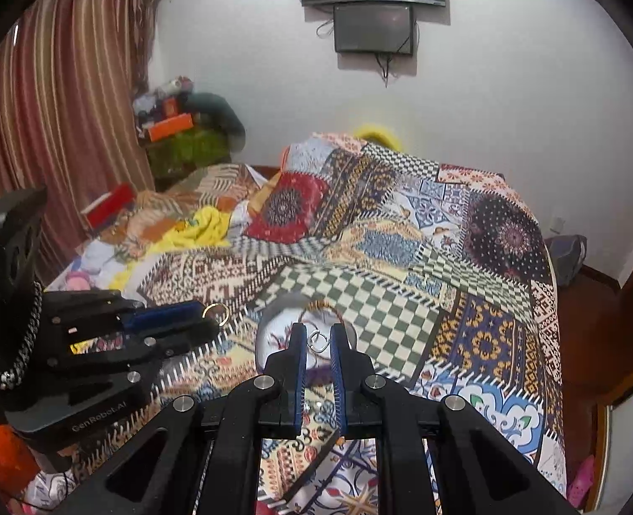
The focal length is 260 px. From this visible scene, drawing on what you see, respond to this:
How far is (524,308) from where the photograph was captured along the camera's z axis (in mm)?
361

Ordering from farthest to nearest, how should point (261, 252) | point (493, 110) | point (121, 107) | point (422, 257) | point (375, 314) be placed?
point (121, 107), point (493, 110), point (261, 252), point (422, 257), point (375, 314)

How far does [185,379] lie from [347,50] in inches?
56.14

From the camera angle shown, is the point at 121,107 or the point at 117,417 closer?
the point at 117,417

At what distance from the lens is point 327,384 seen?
23.4 centimetres

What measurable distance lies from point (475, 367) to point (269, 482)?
0.789ft

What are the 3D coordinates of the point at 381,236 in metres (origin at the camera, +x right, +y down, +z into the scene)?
(0.118, -0.038, 0.461)

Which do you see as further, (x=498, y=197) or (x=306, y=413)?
(x=498, y=197)

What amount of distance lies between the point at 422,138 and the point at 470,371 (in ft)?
4.287

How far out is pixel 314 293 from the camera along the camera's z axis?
31.1cm

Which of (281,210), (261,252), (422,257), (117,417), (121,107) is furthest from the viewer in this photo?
(121,107)

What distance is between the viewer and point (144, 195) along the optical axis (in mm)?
935

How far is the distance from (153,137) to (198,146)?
1.030 feet

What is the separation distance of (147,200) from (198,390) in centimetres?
98.4

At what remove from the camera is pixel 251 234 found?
2.047ft

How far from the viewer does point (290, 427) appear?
6.3 cm

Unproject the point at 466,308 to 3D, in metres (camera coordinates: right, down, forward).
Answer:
(0.193, 0.064, 0.288)

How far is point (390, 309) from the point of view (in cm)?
29.3

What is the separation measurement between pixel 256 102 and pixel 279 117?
19.7 centimetres

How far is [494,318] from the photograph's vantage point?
27.7 centimetres

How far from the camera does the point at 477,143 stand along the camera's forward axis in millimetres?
1071

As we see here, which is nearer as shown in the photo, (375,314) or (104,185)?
(375,314)

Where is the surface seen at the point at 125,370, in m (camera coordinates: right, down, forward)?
(-0.095, 0.055, 0.093)
